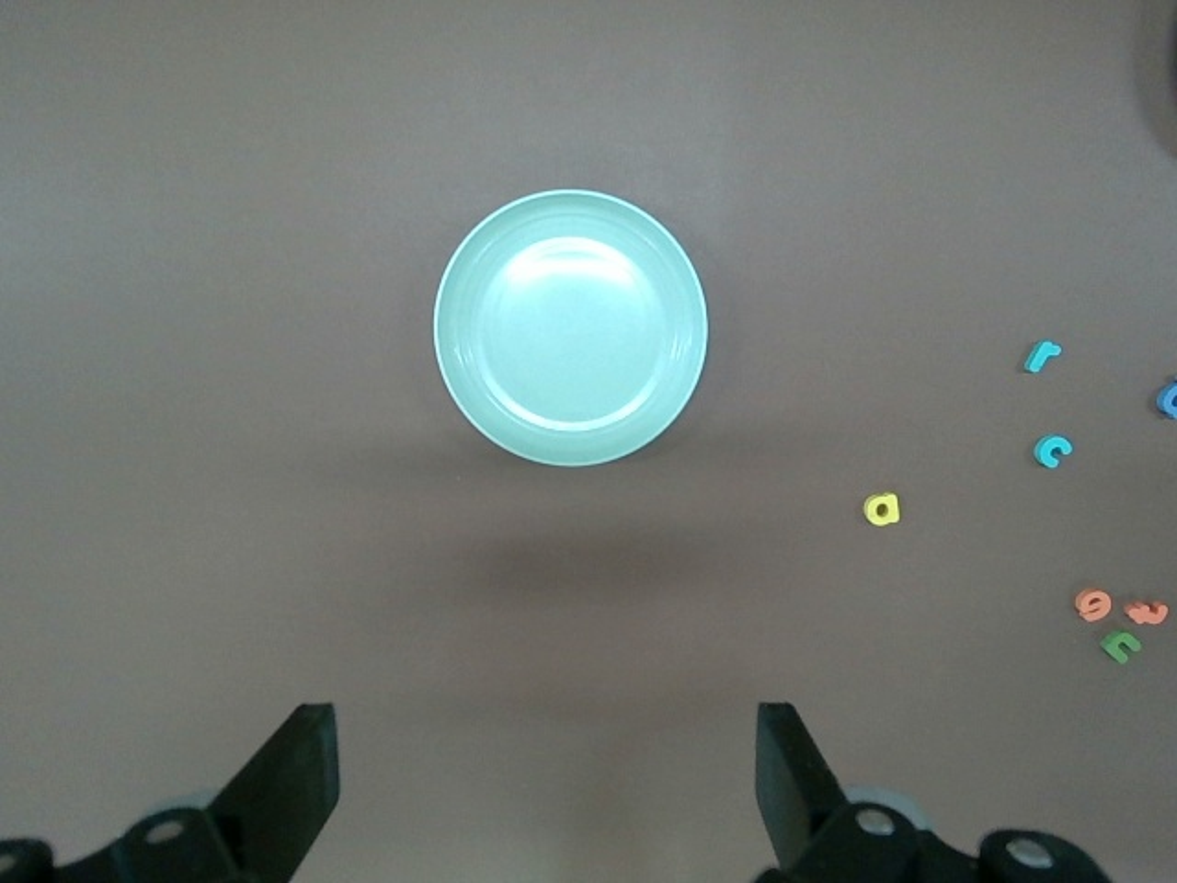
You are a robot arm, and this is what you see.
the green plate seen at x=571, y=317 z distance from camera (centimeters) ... 52.8
